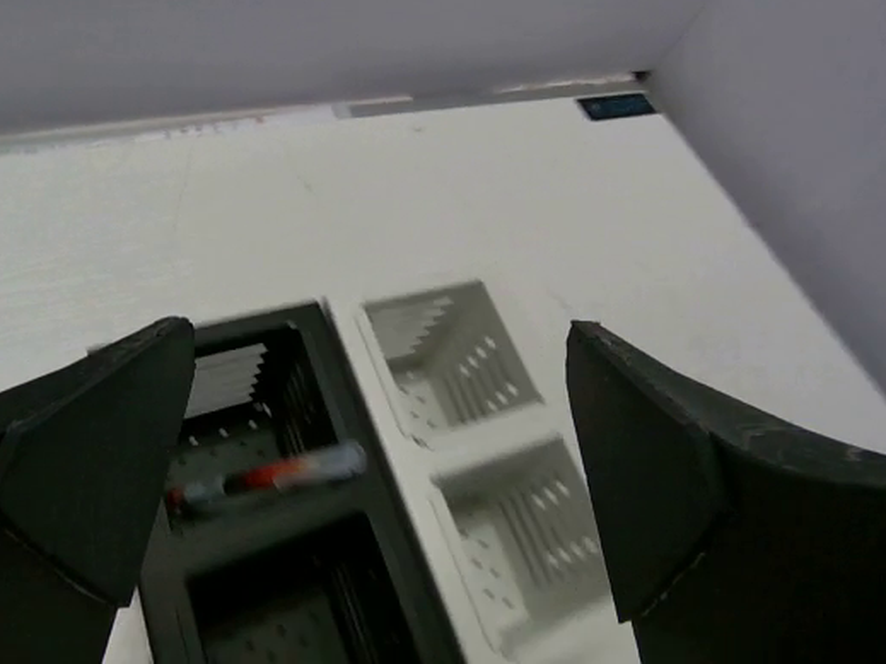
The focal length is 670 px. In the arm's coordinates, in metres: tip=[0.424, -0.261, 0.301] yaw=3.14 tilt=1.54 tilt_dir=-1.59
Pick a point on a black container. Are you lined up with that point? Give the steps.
Black container: pixel (313, 574)
Where the gripper would land if it went straight down: (261, 527)
Offset right in the image: about 0.044 m
Offset up in the image: about 0.006 m (measured parallel to the ground, though from here the point appears below the landing spot)
Image right, in the arm's axes = (cos(yaw), sin(yaw)) = (cos(3.14), sin(3.14)) = (-1.000, 0.002)
Image up, in the arm's axes = (-sin(yaw), cos(yaw)) = (-0.002, -1.000)
Move = offset right * image right + offset up * image up = 0.044 * (-1.000, 0.002) + 0.006 * (-0.002, -1.000) = (-0.044, -0.006) m
New position = tip + move = (0.424, -0.261) + (-0.044, -0.006) = (0.380, -0.267) m
Length of the move = sqrt((-0.044)^2 + (-0.006)^2) = 0.044 m
Lined up (within 0.02 m)? 0.044 >= 0.02, so no
